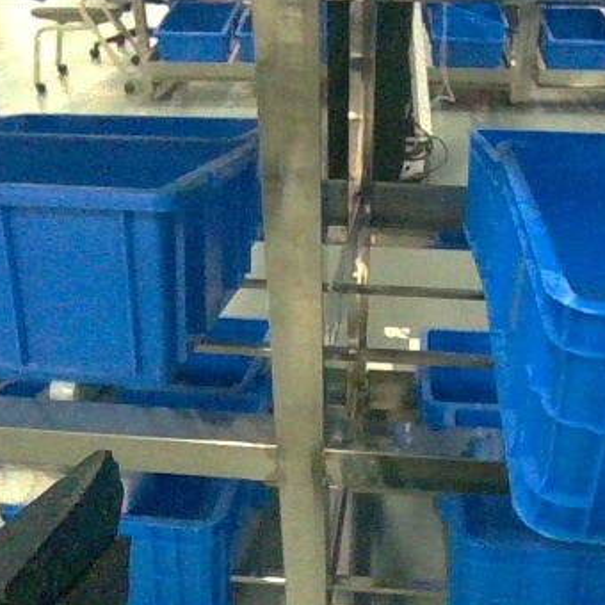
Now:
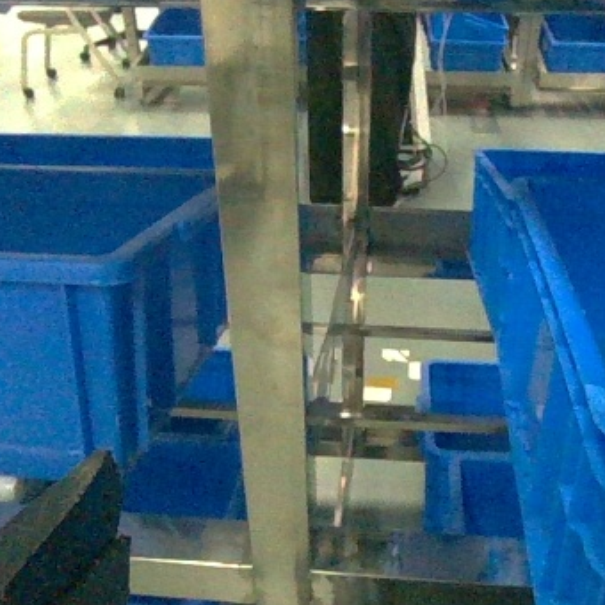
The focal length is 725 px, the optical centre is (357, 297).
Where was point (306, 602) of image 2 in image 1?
[320, 479]
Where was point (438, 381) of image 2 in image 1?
[436, 346]
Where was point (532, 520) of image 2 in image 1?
[508, 411]
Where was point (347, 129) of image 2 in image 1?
[353, 114]
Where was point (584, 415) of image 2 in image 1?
[541, 296]
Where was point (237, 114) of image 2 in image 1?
[275, 57]
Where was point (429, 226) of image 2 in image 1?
[428, 199]
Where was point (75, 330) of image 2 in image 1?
[130, 251]
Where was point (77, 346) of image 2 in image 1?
[131, 265]
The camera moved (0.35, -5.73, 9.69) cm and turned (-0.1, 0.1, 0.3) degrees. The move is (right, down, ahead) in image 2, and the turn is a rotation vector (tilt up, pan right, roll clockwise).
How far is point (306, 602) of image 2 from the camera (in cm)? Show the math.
In image 1: (320, 479)
Lens distortion: small
Without the rotation = (320, 479) rotated by (0.1, -0.1, -0.3) degrees = (320, 478)
Parallax in y = 478 − 602 = -124 px
Pixels from centre = 478 − 297 = 181 px
Depth = (focal length × move down − pixels from centre × move ahead) ÷ parallax = (725 × (-5.73) − 181 × 9.69) ÷ (-124) = (-4154.25 − 1753.89) ÷ (-124) = -5908.14 ÷ (-124) = 47.6 cm
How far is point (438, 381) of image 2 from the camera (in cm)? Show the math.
In image 1: (436, 346)
Lens distortion: small
Without the rotation = (436, 346) rotated by (0.1, -0.1, -0.3) degrees = (435, 344)
Parallax in y = 344 − 381 = -37 px
Pixels from centre = 344 − 297 = 47 px
Depth = (focal length × move down − pixels from centre × move ahead) ÷ parallax = (725 × (-5.73) − 47 × 9.69) ÷ (-37) = (-4154.25 − 455.43) ÷ (-37) = -4609.68 ÷ (-37) = 124.6 cm
